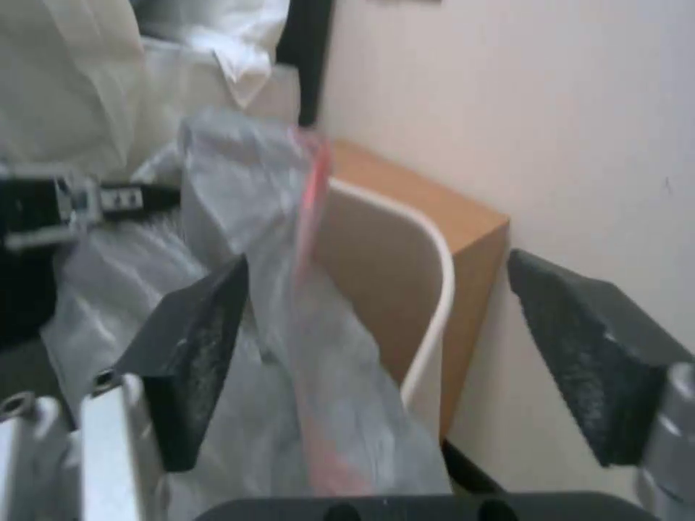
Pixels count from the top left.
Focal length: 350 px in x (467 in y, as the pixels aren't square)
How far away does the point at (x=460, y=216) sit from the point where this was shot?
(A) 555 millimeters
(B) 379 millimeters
(A) 555 millimeters
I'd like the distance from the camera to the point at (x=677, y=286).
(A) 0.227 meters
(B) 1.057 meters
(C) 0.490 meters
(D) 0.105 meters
(C) 0.490 meters
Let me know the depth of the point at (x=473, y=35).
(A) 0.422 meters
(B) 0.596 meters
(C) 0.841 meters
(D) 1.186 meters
(B) 0.596 meters
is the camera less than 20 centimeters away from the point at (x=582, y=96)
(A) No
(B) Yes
(A) No
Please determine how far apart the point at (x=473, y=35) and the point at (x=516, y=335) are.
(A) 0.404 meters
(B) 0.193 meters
(A) 0.404 meters
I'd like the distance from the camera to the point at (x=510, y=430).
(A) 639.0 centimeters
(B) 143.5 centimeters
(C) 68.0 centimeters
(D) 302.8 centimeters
(C) 68.0 centimeters
